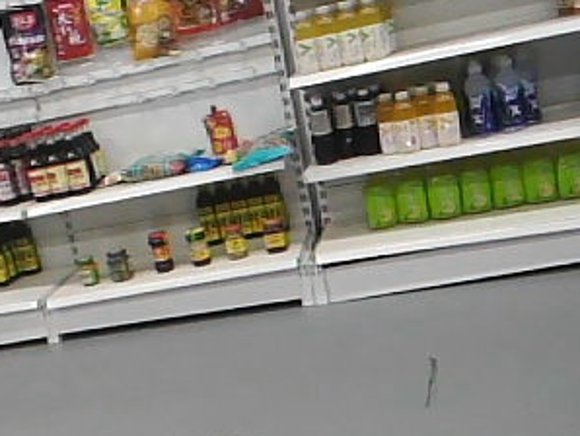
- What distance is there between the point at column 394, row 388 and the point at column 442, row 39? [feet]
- 4.1 ft
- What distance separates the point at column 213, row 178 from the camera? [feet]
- 9.9 ft
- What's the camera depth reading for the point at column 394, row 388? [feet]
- 7.7 ft
